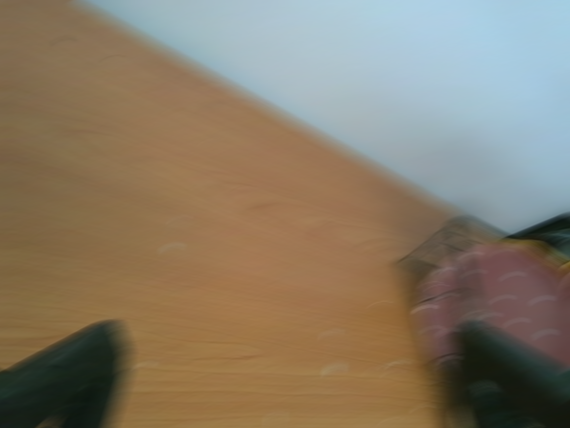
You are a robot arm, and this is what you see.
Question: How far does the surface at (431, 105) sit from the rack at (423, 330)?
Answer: 358 mm

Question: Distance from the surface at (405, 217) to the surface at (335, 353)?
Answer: 349 mm

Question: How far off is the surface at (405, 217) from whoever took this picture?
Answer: 661 mm

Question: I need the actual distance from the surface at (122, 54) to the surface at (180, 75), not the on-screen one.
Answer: 73 mm

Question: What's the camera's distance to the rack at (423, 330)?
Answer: 523 mm

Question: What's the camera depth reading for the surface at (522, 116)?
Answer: 601 mm

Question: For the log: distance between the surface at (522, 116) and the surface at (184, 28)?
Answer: 568 mm

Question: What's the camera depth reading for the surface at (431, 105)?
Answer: 576 mm

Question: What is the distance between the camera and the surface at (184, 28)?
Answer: 458 mm

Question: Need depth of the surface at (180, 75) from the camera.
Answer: 463 mm

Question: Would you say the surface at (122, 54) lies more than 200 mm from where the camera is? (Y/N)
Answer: Y

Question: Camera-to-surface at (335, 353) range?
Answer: 398 mm

